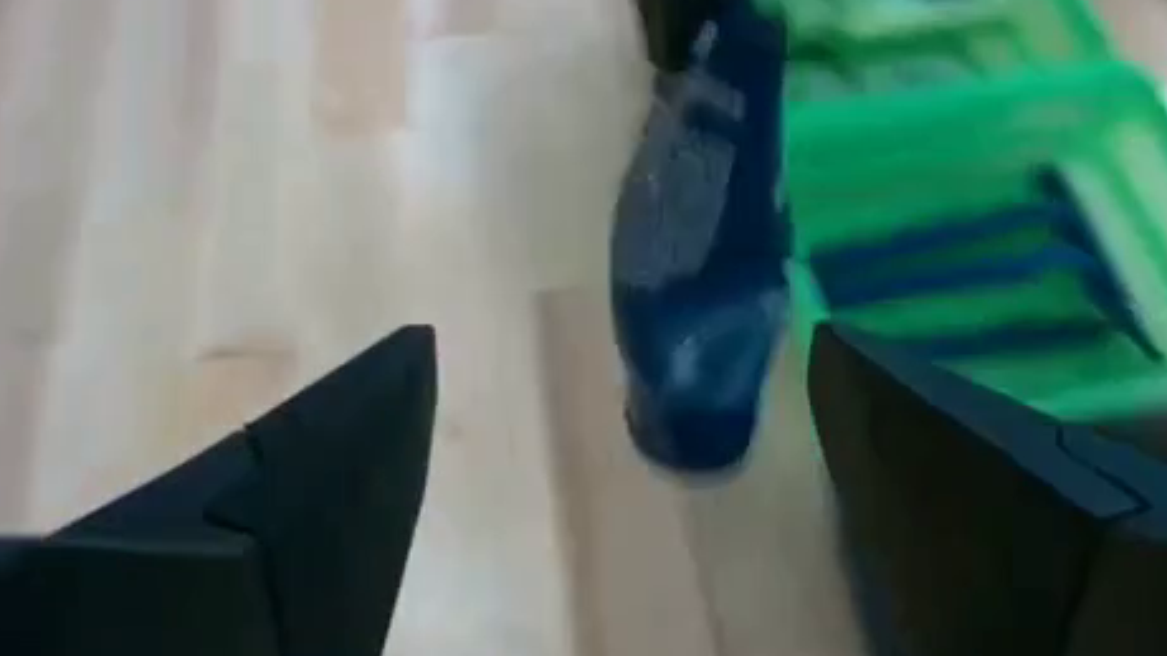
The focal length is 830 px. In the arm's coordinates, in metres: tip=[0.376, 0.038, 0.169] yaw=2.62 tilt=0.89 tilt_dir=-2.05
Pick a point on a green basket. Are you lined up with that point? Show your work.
Green basket: pixel (884, 39)
Going straight down, the gripper lands at: (620, 569)
Error right in the image ≈ 0.107 m
Error up in the image ≈ 0.186 m
Image right, in the arm's axes = (cos(yaw), sin(yaw)) = (cos(2.62), sin(2.62)) = (-0.867, 0.498)
Image up, in the arm's axes = (-sin(yaw), cos(yaw)) = (-0.498, -0.867)
Move = error right × image right + error up × image up = 0.107 × (-0.867, 0.498) + 0.186 × (-0.498, -0.867) = (-0.185, -0.108) m
Goal = tip + move = (0.376, 0.038) + (-0.185, -0.108) = (0.191, -0.070) m
Length of the move = √((-0.185)² + (-0.108)²) = 0.214 m
Lined up (within 0.02 m)? 0.214 ≥ 0.02, so no
